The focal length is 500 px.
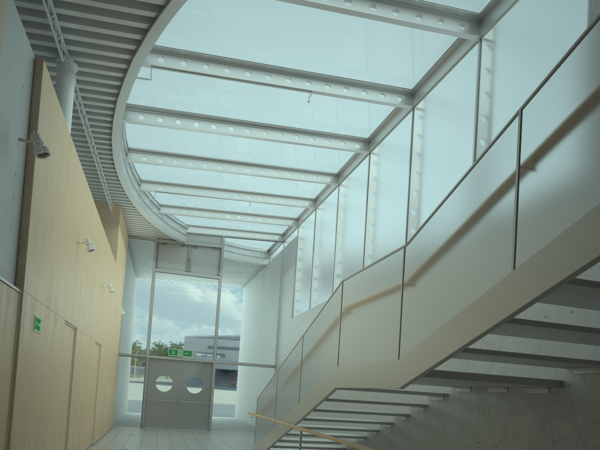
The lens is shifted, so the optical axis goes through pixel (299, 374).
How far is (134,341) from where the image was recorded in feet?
48.4

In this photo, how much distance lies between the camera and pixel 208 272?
50.7 feet

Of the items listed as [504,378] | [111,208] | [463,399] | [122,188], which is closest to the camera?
[504,378]

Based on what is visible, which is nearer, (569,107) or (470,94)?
(569,107)

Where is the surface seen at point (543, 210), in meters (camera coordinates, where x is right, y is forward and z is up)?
(1.34, 2.75, 0.90)

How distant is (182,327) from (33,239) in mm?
10703

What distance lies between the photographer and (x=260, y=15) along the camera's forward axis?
613 centimetres

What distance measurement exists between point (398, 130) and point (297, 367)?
444 centimetres

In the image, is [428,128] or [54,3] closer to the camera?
[54,3]

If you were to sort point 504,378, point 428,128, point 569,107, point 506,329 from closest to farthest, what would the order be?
point 569,107
point 506,329
point 504,378
point 428,128

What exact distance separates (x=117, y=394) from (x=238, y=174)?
747cm

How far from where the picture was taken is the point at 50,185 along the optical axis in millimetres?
4979

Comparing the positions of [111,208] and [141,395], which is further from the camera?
[141,395]

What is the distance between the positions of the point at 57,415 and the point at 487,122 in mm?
6411

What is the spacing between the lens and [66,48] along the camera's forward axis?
236 inches

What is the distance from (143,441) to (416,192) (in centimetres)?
780

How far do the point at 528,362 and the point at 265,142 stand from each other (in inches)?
294

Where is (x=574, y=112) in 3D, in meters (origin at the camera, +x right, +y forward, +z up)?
(1.43, 2.59, 1.36)

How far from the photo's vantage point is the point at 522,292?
2835mm

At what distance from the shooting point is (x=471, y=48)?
640 cm

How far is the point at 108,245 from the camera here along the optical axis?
10.0 m

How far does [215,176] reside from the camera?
37.0 feet

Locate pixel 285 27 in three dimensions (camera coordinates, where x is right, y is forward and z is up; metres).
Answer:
(-0.19, 6.34, 4.41)
